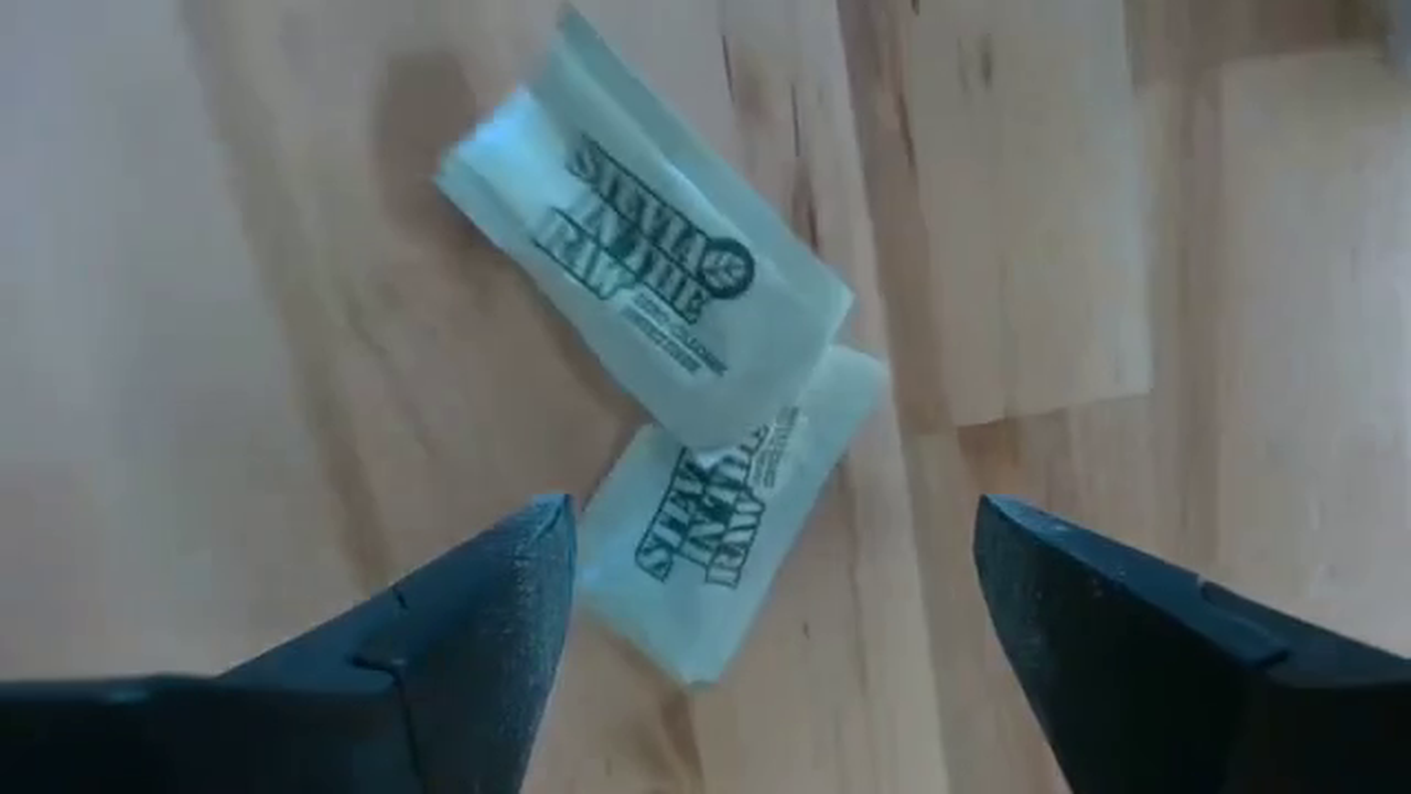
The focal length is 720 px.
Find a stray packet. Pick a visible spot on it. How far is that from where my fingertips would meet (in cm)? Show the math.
Where the fingertips would meet: pixel (781, 521), depth ≈ 10.9 cm
Stray packet: pixel (702, 301), depth ≈ 11.4 cm
Ahead = object depth - fingertip depth = 11.4 - 10.9 = 0.5 cm
Right of the fingertips ≈ -1.2 cm
Down from the fingertips ≈ -3.4 cm
Total distance = √(ahead² + right² + down²) = √(0.5² + (-1.2)² + (-3.4)²) = 3.6 cm
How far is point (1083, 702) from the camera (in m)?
0.080
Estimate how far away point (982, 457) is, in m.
0.124
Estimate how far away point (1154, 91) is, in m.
0.114
